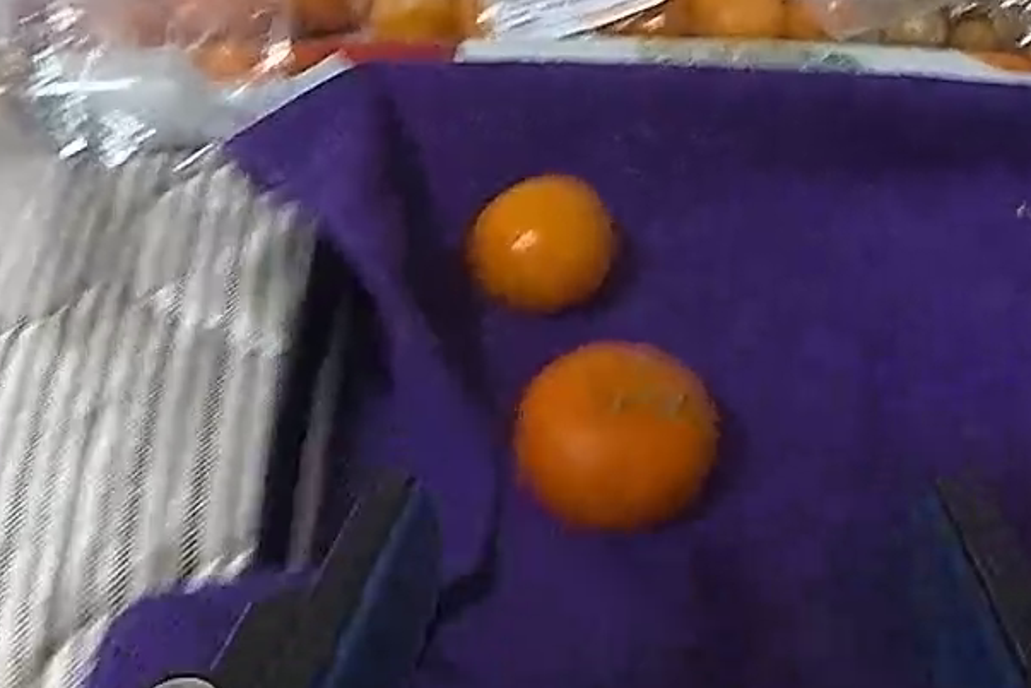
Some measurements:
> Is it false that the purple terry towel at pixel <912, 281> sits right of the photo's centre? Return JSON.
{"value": "no"}
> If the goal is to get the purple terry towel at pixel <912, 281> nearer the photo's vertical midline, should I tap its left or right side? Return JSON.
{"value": "right"}
